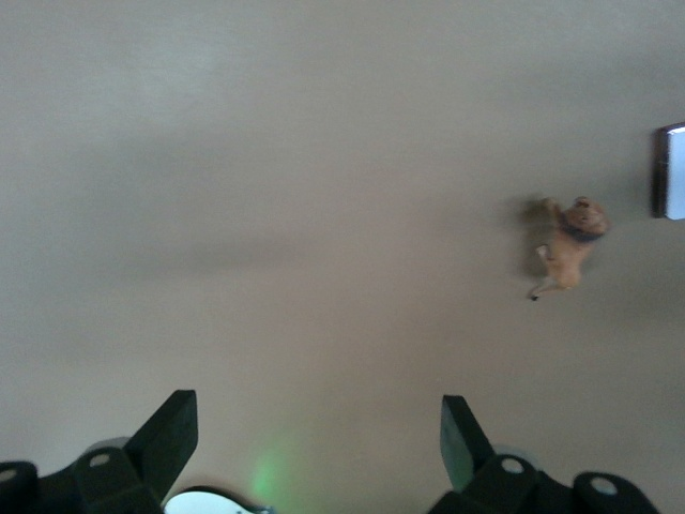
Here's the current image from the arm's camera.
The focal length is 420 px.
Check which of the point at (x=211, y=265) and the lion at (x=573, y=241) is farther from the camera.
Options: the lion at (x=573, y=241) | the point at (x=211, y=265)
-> the point at (x=211, y=265)
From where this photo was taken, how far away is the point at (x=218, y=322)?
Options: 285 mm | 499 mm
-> 499 mm
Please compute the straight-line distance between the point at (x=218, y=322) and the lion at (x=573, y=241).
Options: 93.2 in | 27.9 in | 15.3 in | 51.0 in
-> 15.3 in
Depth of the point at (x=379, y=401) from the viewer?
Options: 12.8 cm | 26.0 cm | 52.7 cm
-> 52.7 cm
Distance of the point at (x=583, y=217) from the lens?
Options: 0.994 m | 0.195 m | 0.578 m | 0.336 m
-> 0.336 m
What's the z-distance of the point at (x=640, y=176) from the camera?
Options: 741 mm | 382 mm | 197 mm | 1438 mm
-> 382 mm
